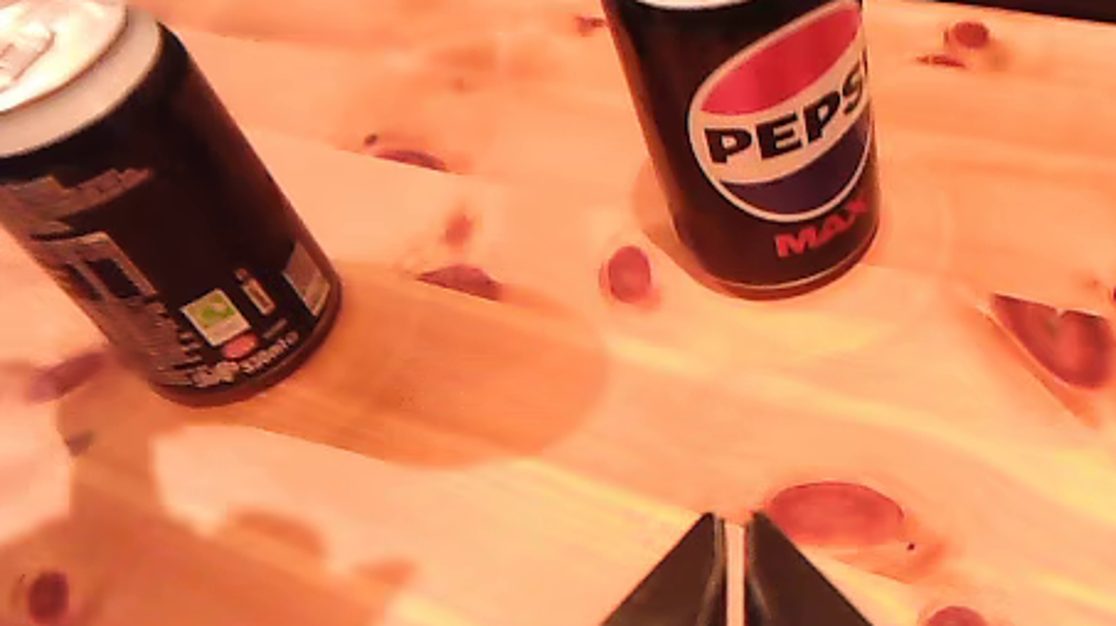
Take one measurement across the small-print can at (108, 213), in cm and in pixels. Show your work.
Physical size ≈ 6.5 cm
Endpoints: (44, 273), (226, 106)
Size in the image = sqrt((226 - 44)^2 + (273 - 106)^2) = 247 px
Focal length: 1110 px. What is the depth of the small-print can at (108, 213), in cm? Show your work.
Distance = focal length * physical size / size in the image = 1110 * 6.5 / 247 = 29.2 cm
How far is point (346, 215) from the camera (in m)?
0.390
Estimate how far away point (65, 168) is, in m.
0.271
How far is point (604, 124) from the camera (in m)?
0.396
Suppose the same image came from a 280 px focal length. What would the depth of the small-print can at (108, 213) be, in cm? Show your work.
Distance = focal length * physical size / size in the image = 280 * 6.5 / 247 = 7.4 cm
